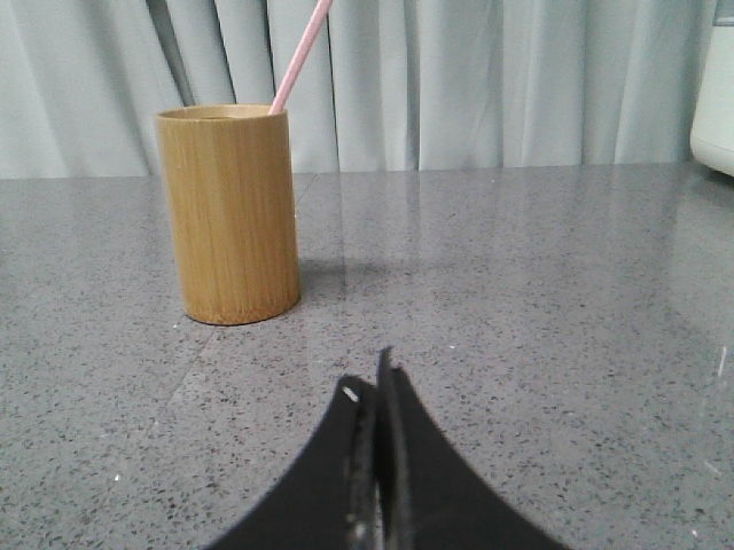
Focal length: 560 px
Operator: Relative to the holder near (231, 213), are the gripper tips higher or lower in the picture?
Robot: Lower.
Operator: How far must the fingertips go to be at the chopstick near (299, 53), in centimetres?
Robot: Approximately 27.6 cm.
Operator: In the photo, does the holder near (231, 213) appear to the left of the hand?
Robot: Yes.
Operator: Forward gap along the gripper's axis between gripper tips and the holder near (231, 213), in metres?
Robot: Approximately 0.229 m.
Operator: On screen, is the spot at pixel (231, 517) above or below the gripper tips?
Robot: Below.
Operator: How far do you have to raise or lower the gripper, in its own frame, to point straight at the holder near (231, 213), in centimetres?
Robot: Down by 2.1 cm.
